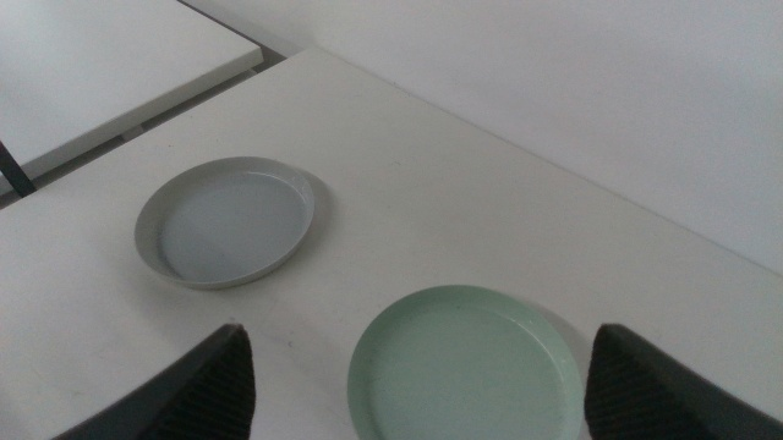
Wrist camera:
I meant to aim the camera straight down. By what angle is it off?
43 degrees

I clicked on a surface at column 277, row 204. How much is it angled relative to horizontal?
1 degree

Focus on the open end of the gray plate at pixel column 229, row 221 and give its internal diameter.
7 inches

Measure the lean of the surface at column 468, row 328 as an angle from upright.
89 degrees

